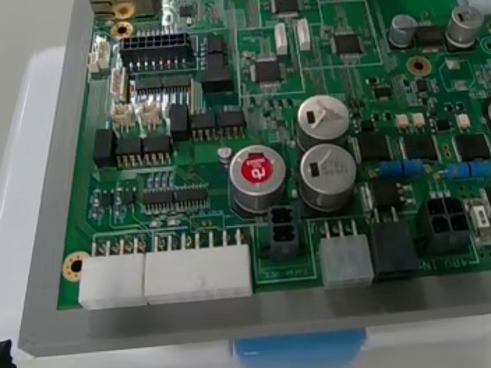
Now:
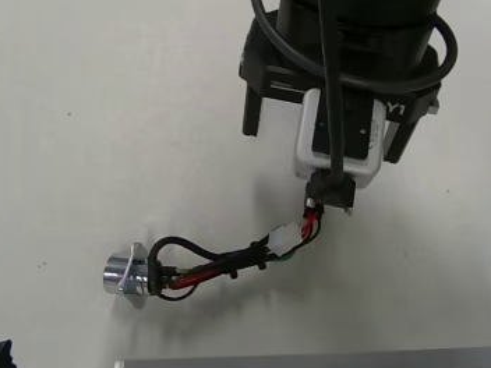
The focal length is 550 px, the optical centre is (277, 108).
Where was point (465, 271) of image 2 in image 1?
hidden
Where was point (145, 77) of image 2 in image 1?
out of view
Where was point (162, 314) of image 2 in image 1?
hidden
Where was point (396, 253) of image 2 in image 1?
hidden
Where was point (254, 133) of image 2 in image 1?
out of view
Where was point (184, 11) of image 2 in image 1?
out of view
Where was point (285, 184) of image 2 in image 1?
out of view
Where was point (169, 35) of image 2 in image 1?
out of view
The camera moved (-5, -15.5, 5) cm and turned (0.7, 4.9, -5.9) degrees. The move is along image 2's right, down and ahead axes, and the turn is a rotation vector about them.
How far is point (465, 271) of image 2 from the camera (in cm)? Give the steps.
Same point in image 1: hidden, so can't triangulate
Depth by eye ≈ 39.9 cm
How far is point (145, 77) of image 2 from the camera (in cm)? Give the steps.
Same point in image 1: out of view, so can't triangulate
Depth by eye ≈ 45.4 cm
